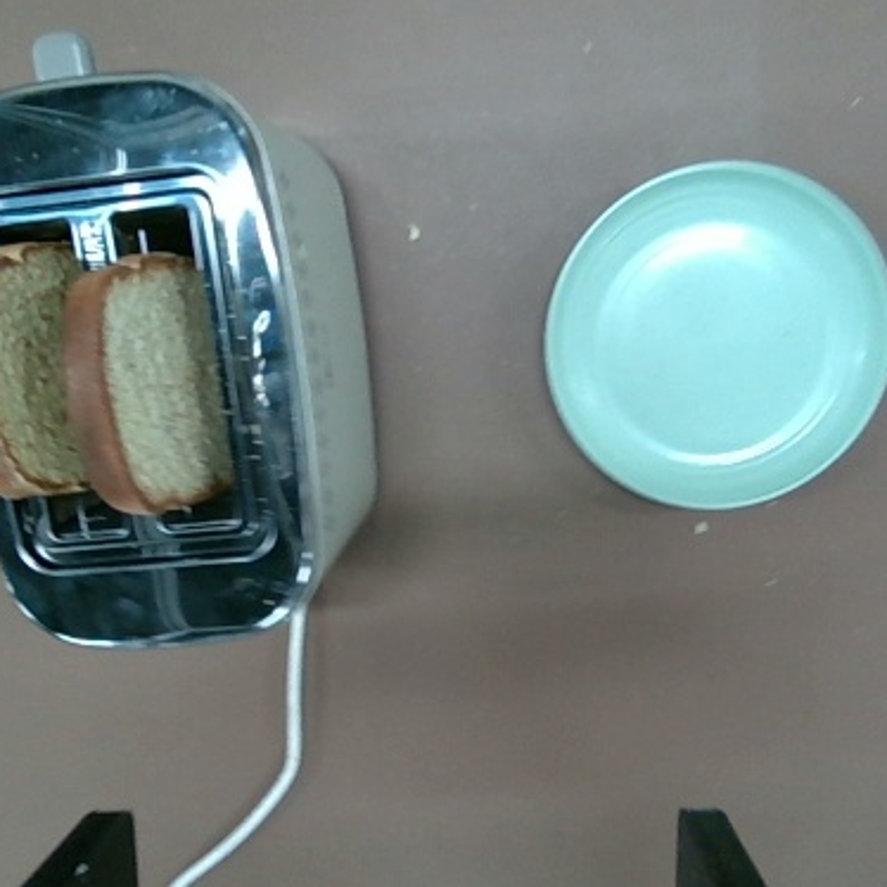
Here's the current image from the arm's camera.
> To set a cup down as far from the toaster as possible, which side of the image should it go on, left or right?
right
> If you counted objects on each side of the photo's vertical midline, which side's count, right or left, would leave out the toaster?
right
